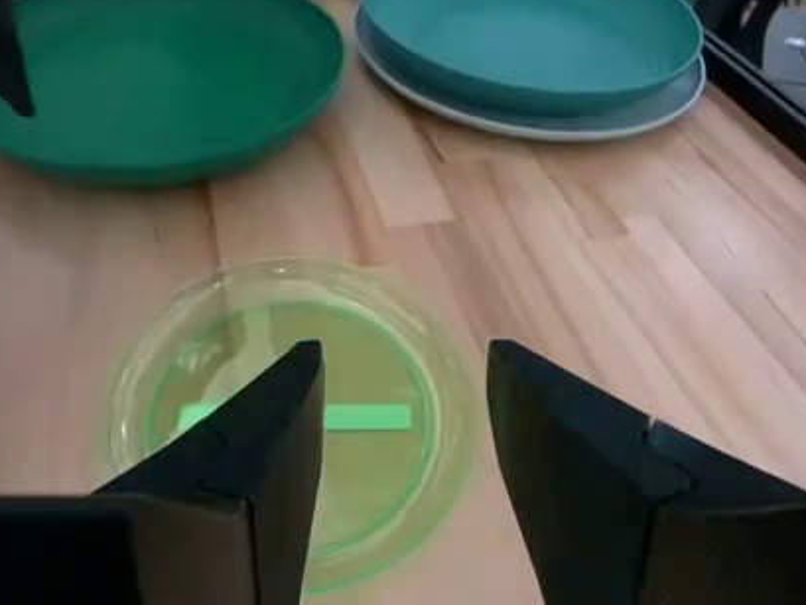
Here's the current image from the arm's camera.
Q1. Where do I need to move, side to side and up and down, to be pointing at the dark-green plate at (186, 56)?
1. right by 5.2 in / up by 1.1 in 2. left by 5.2 in / down by 1.1 in 3. right by 5.2 in / down by 1.1 in 4. left by 5.2 in / up by 1.1 in
A1. 4. left by 5.2 in / up by 1.1 in

Q2. What is the depth gap between the gripper fingertips and the neon-green plate at (401, 416), along the approach direction only?
1. 5.4 in 2. 2.5 in
A2. 1. 5.4 in

Q3. Still short of the dark-green plate at (186, 56) after the jaws advance 30 in straight ahead?
1. No 2. Yes
A3. 1. No

